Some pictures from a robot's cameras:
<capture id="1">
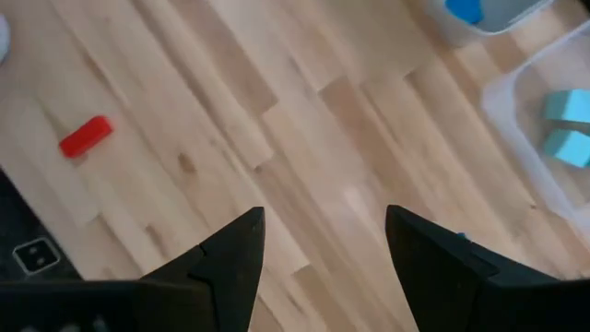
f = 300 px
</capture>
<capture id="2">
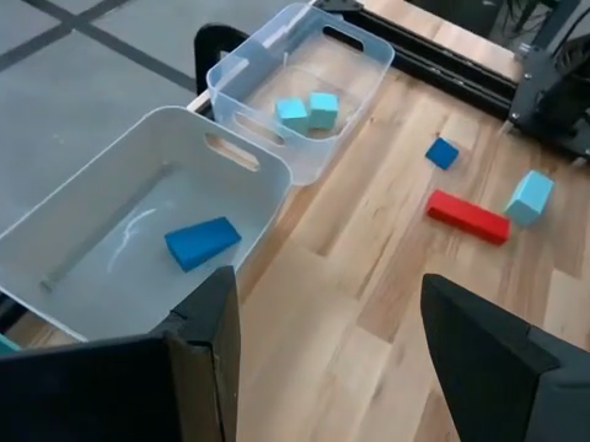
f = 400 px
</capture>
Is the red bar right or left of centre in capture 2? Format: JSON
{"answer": "right"}

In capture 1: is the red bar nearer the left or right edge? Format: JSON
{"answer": "left"}

